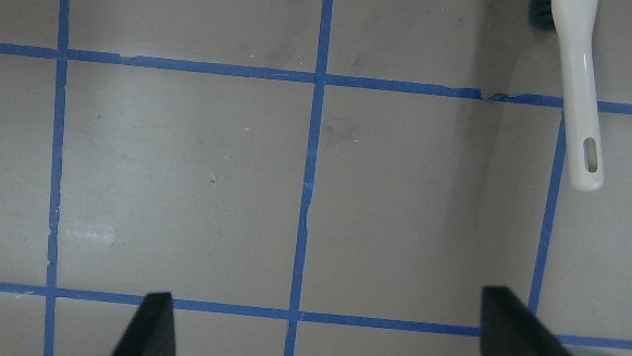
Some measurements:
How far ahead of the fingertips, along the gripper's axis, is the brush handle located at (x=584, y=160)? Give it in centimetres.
24.2cm

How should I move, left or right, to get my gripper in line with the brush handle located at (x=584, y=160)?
Right

